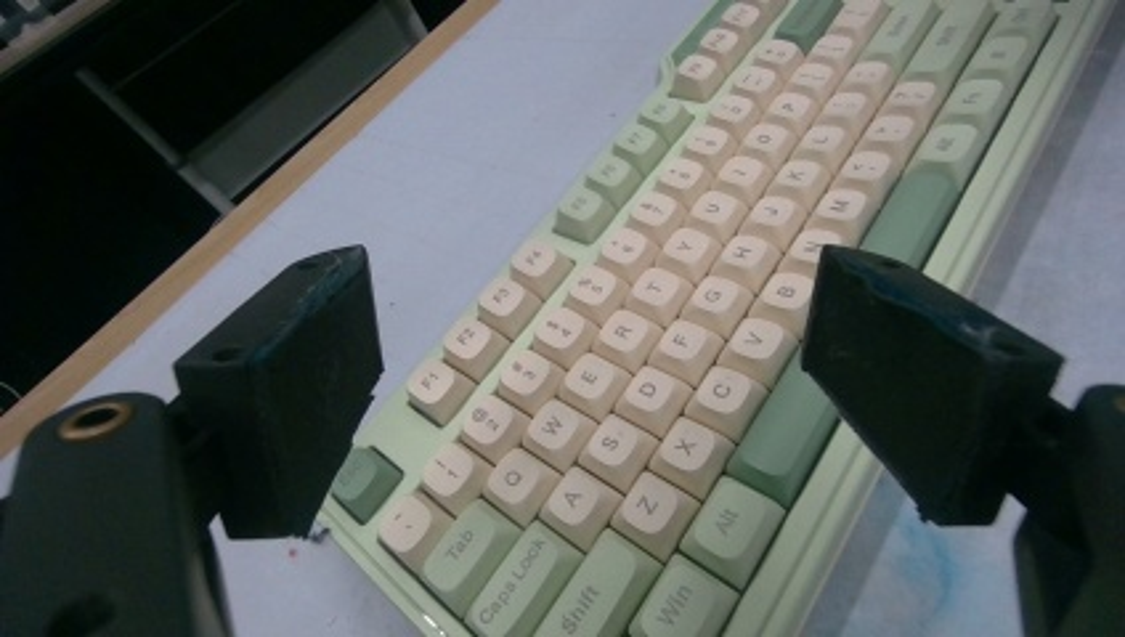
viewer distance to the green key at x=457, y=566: 0.156 m
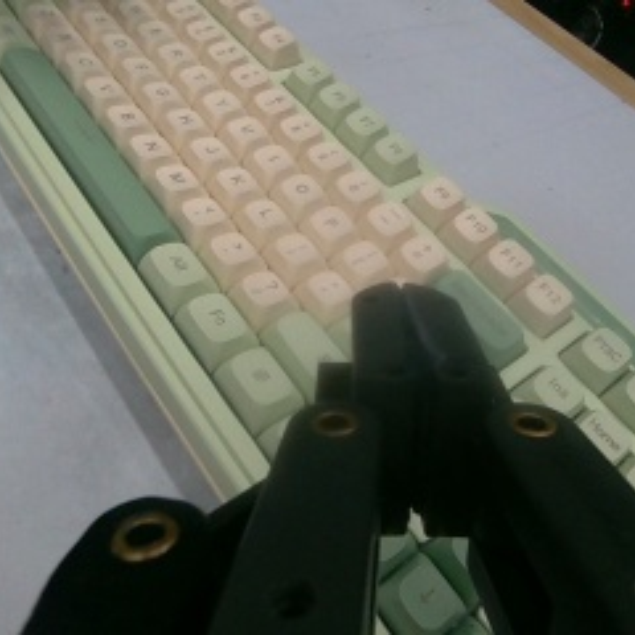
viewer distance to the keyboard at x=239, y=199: 0.205 m
